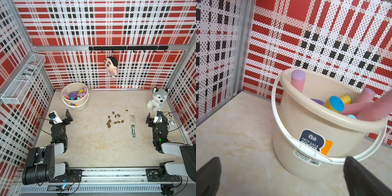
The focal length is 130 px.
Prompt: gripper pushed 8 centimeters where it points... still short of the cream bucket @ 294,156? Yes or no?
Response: yes

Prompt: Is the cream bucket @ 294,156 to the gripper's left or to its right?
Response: right

